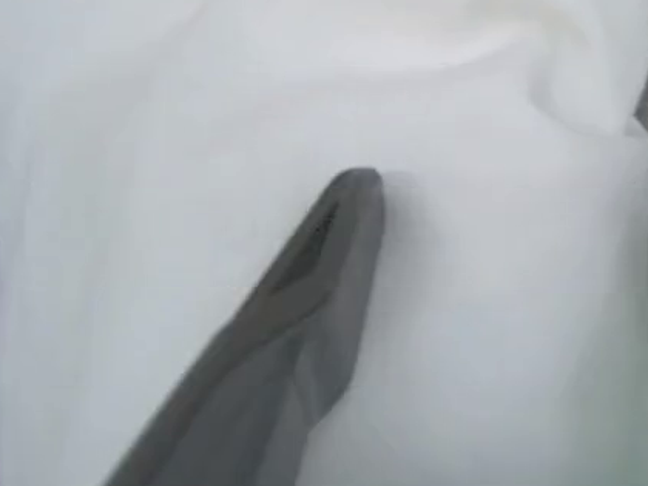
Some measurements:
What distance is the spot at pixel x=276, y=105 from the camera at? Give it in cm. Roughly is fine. 15 centimeters
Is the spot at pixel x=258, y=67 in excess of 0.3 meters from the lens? no
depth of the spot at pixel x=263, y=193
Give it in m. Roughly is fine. 0.15 meters
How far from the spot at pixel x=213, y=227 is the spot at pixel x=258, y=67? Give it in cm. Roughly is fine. 3 centimeters
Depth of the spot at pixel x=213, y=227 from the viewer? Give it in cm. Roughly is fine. 15 centimeters
